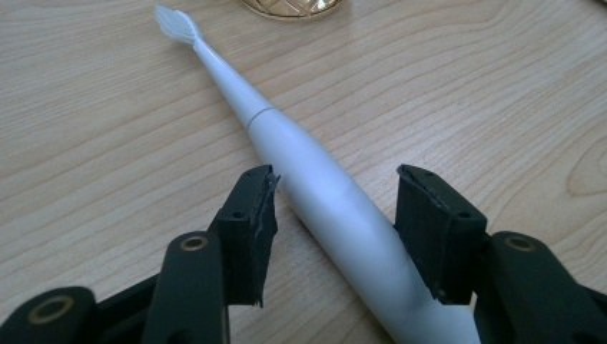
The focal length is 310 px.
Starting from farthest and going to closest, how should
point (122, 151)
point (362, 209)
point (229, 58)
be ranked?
point (229, 58) > point (122, 151) > point (362, 209)

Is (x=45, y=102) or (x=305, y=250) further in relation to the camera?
(x=45, y=102)

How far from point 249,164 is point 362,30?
9.8cm

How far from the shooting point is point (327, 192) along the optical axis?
0.092 metres

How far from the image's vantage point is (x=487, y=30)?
17.0 centimetres

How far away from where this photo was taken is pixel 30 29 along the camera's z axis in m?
0.169

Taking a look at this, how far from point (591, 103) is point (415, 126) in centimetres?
9.0

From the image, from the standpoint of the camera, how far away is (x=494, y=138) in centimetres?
14.3

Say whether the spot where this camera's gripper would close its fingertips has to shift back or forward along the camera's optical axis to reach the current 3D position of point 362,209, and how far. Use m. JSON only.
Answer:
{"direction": "back", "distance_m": 0.022}

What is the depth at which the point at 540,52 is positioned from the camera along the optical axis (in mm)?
164

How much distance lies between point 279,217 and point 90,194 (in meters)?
0.081

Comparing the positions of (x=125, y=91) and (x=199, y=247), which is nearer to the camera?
(x=199, y=247)

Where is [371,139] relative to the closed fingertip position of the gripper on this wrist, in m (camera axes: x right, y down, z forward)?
(0.021, -0.022, 0.029)

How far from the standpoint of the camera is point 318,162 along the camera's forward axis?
0.319 feet

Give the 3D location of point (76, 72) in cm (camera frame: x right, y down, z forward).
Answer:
(-11.6, -5.1, 15.7)

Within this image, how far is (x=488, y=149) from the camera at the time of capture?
5.54 inches

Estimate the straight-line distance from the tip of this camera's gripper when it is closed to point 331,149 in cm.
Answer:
3.2

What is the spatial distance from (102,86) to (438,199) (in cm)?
16.2

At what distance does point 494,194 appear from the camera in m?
0.132

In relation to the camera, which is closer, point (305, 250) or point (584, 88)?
point (305, 250)

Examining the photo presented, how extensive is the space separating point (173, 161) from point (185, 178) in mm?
10

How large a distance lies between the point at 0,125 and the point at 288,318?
0.521ft

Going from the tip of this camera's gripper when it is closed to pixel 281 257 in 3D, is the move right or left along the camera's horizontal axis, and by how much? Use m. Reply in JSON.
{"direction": "left", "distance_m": 0.018}

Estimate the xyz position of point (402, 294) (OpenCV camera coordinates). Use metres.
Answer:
(0.026, 0.032, 0.082)

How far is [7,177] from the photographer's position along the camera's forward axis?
134 millimetres

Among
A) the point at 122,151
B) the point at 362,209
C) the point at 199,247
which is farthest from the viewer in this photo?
the point at 122,151

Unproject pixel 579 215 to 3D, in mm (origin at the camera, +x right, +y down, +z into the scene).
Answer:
(115, 18, 128)
